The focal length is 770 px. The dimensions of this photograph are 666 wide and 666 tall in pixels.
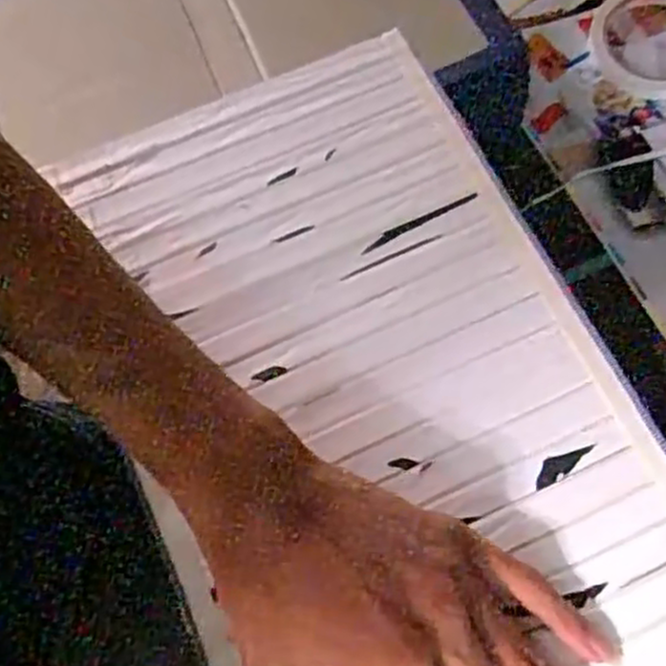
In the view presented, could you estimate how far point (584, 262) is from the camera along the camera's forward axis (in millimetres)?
485

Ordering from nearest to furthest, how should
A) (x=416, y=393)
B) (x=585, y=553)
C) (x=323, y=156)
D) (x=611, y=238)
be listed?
(x=585, y=553)
(x=416, y=393)
(x=323, y=156)
(x=611, y=238)

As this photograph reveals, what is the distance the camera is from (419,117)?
14.70 inches

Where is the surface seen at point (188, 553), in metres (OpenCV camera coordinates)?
(-0.056, 0.087, 0.310)

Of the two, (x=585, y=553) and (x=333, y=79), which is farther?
(x=333, y=79)

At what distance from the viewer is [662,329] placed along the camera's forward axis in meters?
0.461

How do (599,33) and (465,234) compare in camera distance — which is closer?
(465,234)

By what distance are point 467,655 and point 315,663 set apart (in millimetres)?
52

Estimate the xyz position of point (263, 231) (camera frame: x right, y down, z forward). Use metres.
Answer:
(-0.032, -0.048, 0.369)

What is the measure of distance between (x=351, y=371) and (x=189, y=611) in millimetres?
116

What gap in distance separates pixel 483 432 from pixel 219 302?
135 mm

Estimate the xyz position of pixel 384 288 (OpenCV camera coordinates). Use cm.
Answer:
(2.4, -2.0, 34.8)

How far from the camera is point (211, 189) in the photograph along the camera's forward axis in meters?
0.380

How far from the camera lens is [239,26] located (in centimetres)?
48.7

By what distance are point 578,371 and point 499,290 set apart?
49 mm

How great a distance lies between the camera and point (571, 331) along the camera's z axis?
32.2 cm

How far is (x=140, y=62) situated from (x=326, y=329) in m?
0.256

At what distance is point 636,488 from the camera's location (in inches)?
11.75

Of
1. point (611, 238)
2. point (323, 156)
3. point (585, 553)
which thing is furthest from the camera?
point (611, 238)

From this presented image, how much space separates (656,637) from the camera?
0.916 ft

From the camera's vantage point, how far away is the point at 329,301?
0.350 m

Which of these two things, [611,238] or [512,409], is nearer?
[512,409]

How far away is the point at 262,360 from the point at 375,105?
0.141 m
